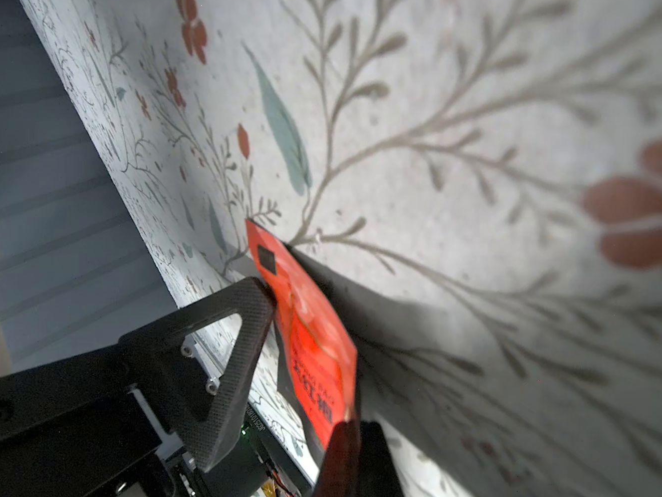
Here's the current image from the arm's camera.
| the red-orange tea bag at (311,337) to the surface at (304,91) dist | 66 mm |
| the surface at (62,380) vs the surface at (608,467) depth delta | 98 mm |
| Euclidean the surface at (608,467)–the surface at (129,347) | 176 mm |
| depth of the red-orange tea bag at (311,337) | 104 mm |
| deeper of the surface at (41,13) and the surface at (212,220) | the surface at (41,13) |
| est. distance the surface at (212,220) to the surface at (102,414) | 86 mm |
